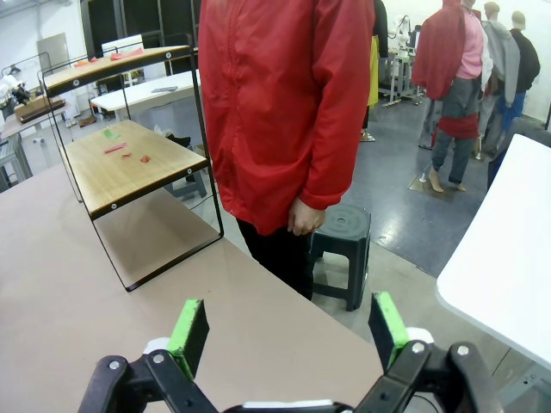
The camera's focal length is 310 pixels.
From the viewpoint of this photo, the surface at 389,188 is 227.0 cm away.
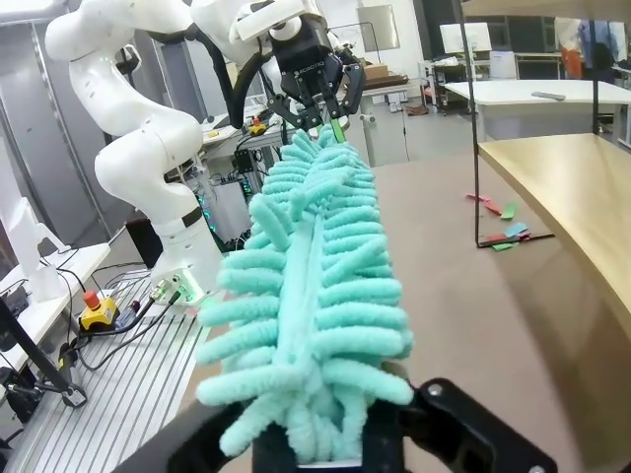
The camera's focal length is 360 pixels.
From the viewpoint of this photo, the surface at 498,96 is 134.4 cm away.
